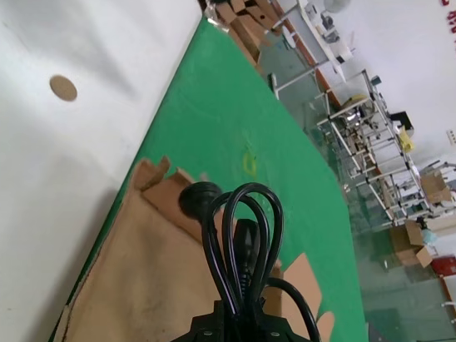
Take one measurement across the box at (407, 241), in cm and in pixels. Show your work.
True size ≈ 60.7 cm
Edges: (401, 225), (417, 264)
Apparent size = √((417 − 401)² + (264 − 225)²) = 42 px
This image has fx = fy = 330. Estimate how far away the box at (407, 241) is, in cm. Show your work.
Distance = focal length × true size / apparent size = 330 × 60.7 / 42 = 476.9 cm
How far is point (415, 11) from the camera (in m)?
3.92
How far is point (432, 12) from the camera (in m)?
3.90
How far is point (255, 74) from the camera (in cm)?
68.5
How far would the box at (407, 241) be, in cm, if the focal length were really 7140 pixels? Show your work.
Distance = focal length × true size / apparent size = 7140 × 60.7 / 42 = 10319.0 cm
